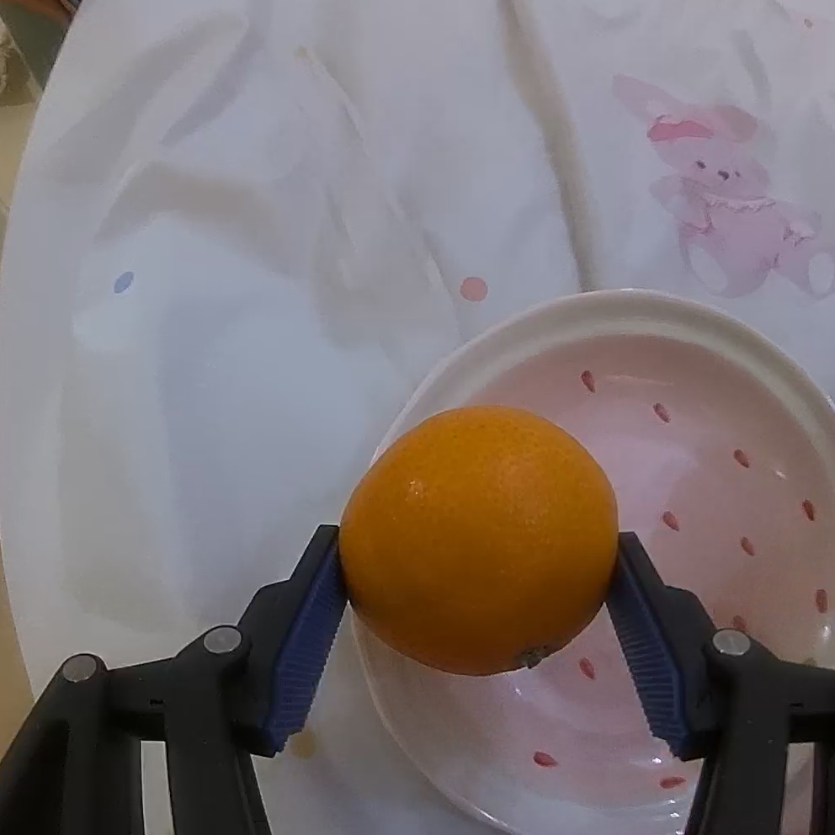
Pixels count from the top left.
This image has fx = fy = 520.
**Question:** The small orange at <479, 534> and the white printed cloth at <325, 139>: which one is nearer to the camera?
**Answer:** small orange

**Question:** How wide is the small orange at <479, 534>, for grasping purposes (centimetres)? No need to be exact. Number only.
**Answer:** 6

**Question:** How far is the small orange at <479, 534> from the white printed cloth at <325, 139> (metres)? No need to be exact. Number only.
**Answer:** 0.21

